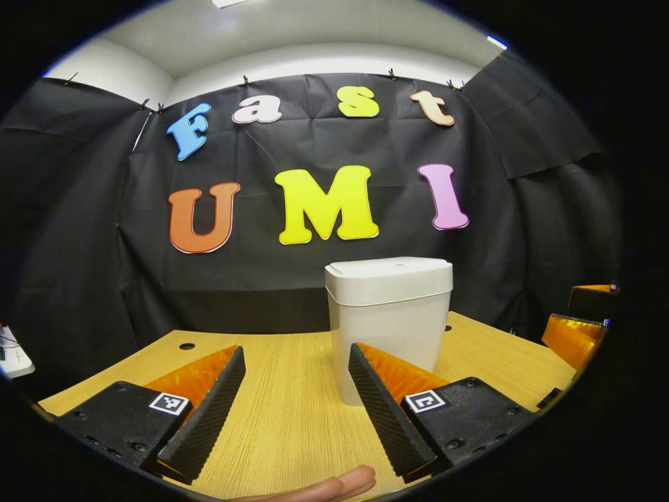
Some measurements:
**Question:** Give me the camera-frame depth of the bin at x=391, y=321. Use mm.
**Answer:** It's about 267mm away.

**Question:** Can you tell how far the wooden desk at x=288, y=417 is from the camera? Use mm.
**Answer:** I'd estimate 249mm.

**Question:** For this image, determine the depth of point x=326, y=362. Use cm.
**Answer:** It's roughly 45.9cm from the lens.

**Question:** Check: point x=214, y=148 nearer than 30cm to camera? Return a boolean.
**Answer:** False

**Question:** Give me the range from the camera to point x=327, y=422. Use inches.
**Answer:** It's roughly 9.5in from the lens.

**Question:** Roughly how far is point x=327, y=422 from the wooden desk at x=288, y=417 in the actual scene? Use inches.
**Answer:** It comes to 2.4in.

